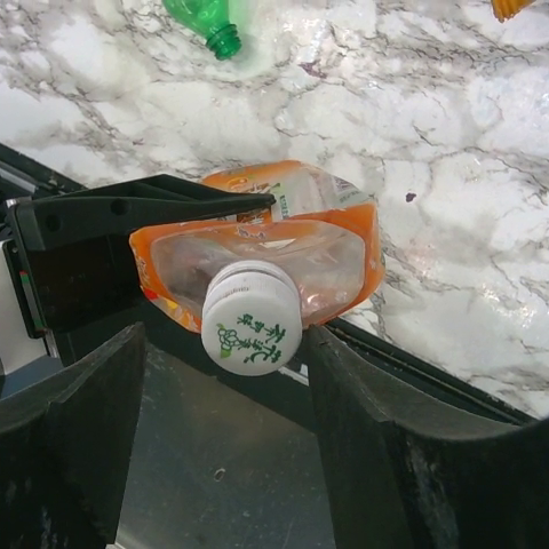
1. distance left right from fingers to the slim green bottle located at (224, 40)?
Measured sideways from the fingers, the position of the slim green bottle located at (224, 40) is 8 millimeters left.
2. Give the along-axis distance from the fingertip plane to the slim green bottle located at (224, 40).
Along the tool axis, the slim green bottle located at (224, 40) sits beyond the tool tip by 337 millimeters.
